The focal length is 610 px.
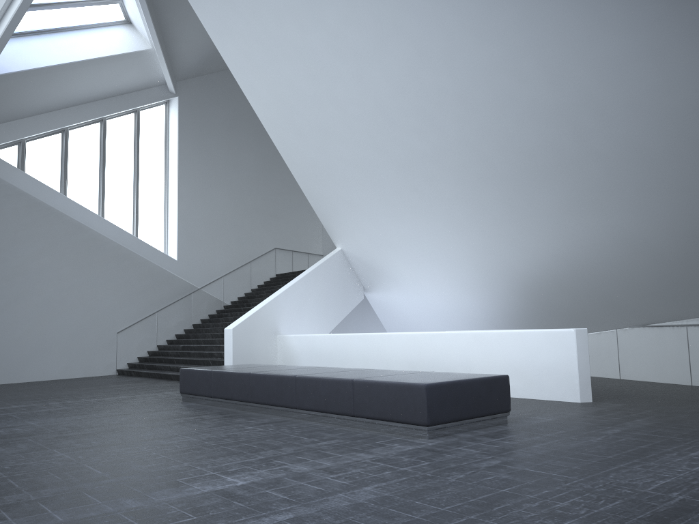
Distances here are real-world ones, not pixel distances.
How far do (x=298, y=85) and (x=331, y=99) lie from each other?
89cm

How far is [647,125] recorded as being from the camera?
8.46 metres

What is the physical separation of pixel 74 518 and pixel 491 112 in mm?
8609

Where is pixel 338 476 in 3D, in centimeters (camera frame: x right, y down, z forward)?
(-9, 169, 475)

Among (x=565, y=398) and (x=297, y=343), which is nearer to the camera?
(x=565, y=398)

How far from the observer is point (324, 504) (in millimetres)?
3989

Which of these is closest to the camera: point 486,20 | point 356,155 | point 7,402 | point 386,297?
point 486,20

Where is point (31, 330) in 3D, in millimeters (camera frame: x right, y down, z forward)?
(-8620, 1857, 16387)

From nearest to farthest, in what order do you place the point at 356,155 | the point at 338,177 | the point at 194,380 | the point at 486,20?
the point at 486,20 → the point at 194,380 → the point at 356,155 → the point at 338,177

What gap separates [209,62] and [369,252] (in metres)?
9.94

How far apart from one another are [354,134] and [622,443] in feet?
29.9

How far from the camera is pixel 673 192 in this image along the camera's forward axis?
9102 millimetres

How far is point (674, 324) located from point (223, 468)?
9639mm

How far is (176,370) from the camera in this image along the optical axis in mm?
16198

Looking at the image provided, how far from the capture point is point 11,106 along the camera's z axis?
15.8m

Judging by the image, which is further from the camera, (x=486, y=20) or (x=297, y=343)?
(x=297, y=343)

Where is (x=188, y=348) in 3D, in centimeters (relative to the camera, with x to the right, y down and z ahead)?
(-481, 258, 1810)

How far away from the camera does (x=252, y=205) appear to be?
24255 mm

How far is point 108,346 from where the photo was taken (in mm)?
18314

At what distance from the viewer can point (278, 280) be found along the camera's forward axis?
2367 cm

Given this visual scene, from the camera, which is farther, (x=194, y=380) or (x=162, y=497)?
(x=194, y=380)

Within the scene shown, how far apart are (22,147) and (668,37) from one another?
1637 cm

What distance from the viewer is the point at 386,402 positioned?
670 centimetres
